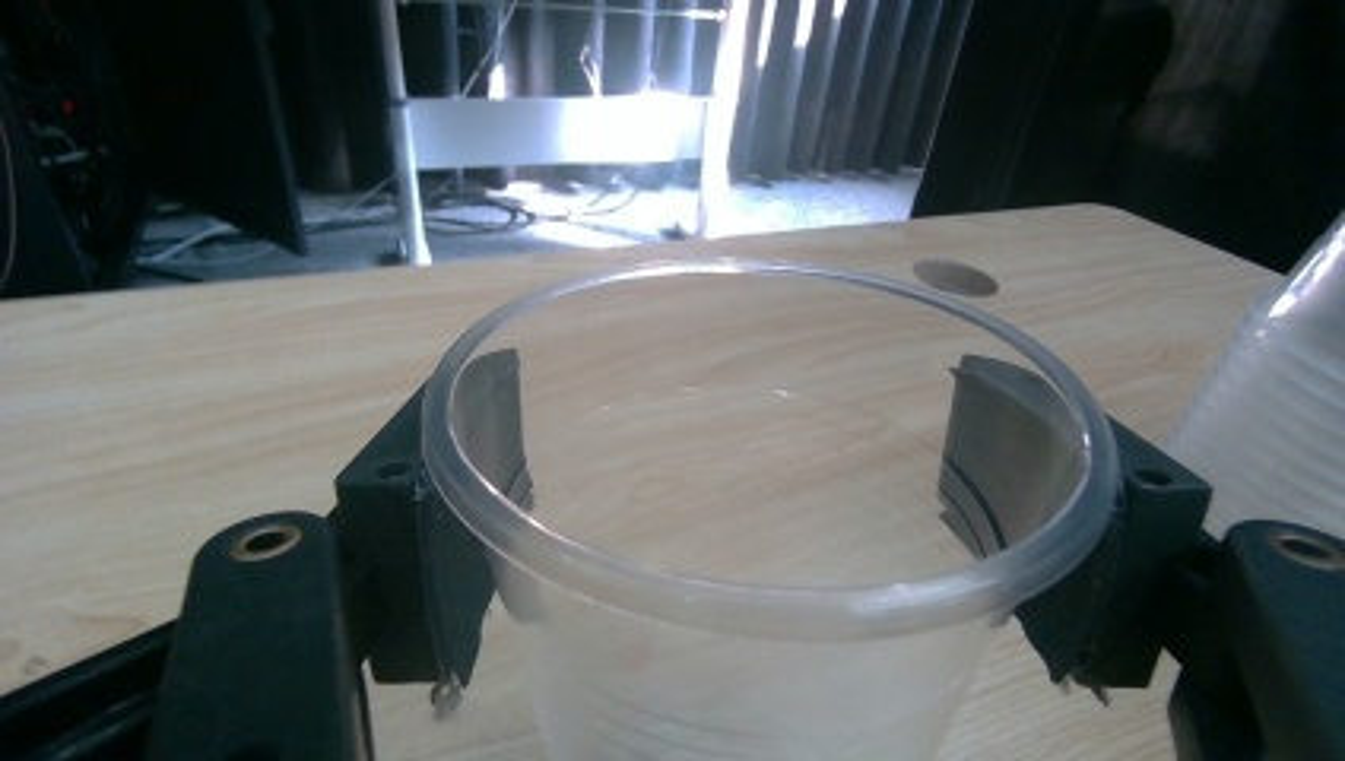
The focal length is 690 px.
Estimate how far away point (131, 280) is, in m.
1.448
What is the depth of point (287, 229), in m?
1.380
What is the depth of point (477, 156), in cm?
152.4
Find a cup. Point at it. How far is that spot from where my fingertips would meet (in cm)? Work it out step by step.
Where the fingertips would meet: at (731, 427), depth ≈ 11.4 cm
Cup: at (759, 607), depth ≈ 5.6 cm
Forward = object depth - fingertip depth = 5.6 - 11.4 = -5.8 cm
Right of the fingertips ≈ -0.2 cm
Down from the fingertips ≈ 1.1 cm
Total distance = √(forward² + right² + down²) = √((-5.8)² + (-0.2)² + 1.1²) = 5.9 cm
